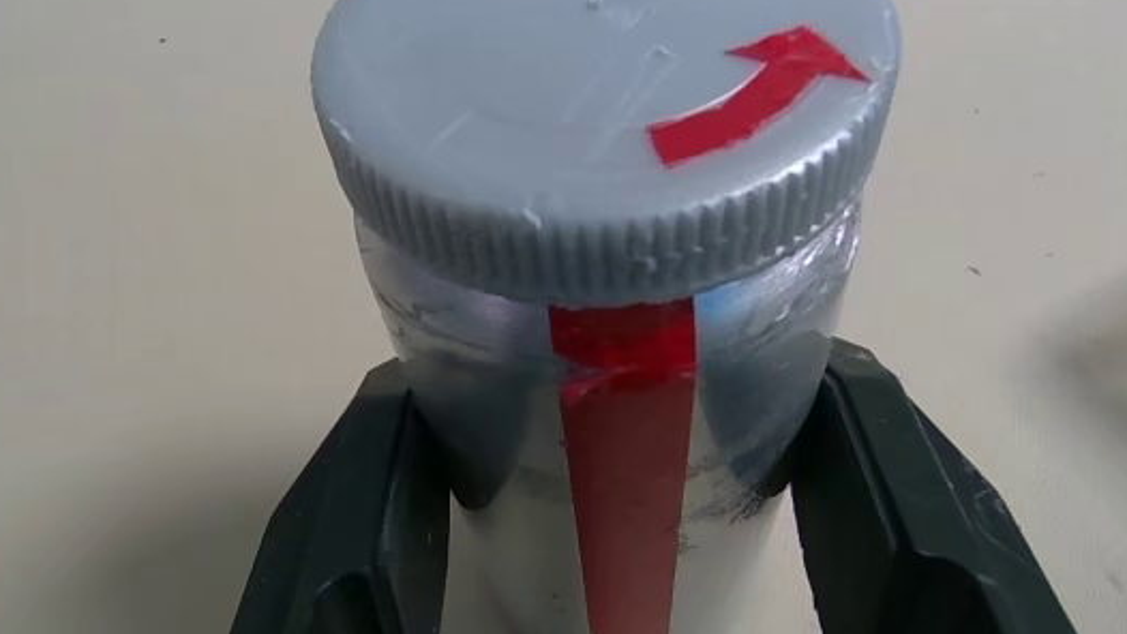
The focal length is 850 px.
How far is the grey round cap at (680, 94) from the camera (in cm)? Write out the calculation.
Real span ≈ 4.3 cm
Opposite edges: (313, 94), (890, 94)
Span in the image = 890 − 313 = 577 px
Depth = focal length × real span ÷ span in the image = 850 × 4.3 ÷ 577 = 6.3 cm
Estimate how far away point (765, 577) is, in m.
0.15
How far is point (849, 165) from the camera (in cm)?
6.1
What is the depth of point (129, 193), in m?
0.21
